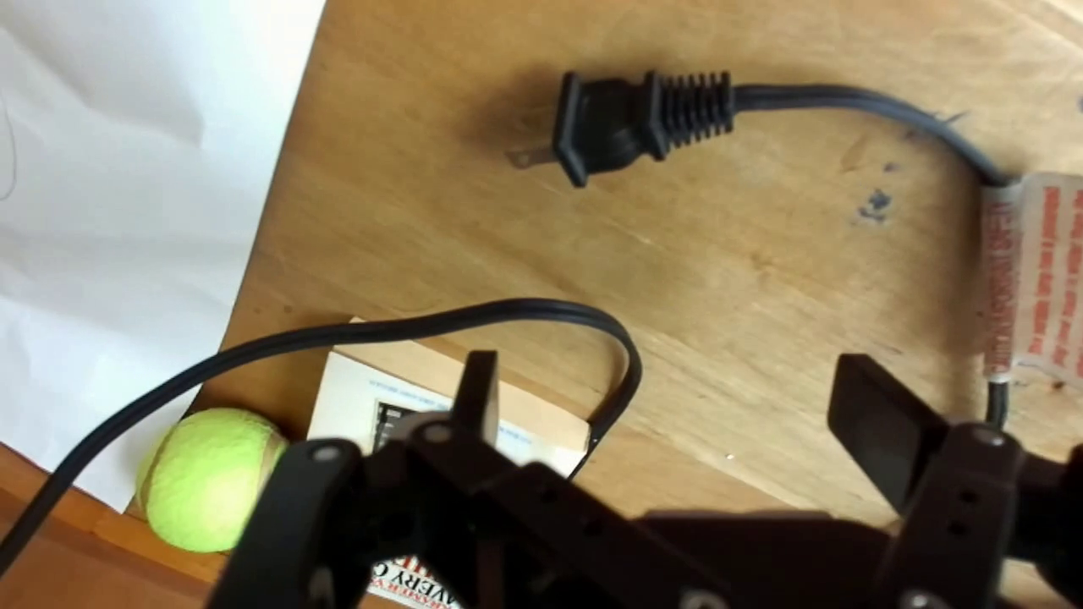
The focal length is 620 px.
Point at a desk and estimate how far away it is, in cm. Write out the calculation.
Pixel: (718, 271)
Endpoints: (250, 262), (976, 262)
Size in pixels = 976 − 250 = 726 px
Actual size ≈ 24.3 cm
Distance from the camera = focal length × actual size ÷ size in pixels = 620 × 24.3 ÷ 726 = 20.8 cm
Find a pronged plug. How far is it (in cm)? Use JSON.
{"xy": [614, 127], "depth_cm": 15.2}
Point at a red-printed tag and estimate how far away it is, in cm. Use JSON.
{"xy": [1003, 278], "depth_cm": 17.1}
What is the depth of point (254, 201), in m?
0.218
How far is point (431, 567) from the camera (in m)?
0.113
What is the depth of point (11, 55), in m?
0.197
